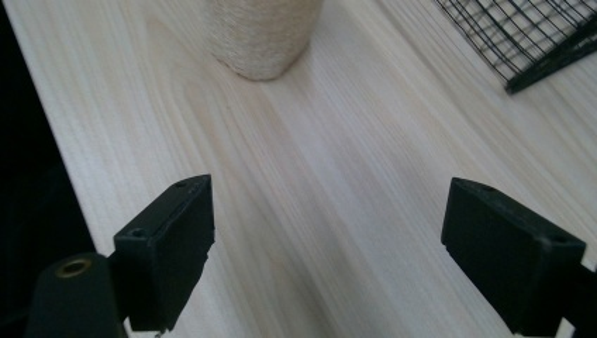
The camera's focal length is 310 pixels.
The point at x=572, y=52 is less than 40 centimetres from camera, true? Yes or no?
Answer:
Yes.
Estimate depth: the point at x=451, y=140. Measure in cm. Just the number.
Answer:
17.5
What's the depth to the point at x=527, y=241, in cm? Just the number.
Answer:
6.5
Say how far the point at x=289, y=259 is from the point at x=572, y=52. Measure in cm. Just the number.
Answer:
22.8
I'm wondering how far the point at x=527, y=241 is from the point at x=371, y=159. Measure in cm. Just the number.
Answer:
10.4
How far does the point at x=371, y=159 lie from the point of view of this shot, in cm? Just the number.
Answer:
16.6
